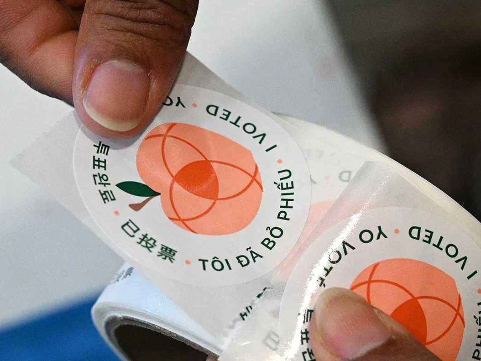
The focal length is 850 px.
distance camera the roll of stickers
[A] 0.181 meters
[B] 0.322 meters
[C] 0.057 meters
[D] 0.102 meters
A
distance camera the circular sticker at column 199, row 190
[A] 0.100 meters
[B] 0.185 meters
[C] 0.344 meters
B
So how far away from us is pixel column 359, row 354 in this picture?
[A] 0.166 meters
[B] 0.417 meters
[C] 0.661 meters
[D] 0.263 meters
A
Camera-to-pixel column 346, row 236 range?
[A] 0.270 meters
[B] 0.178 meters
B
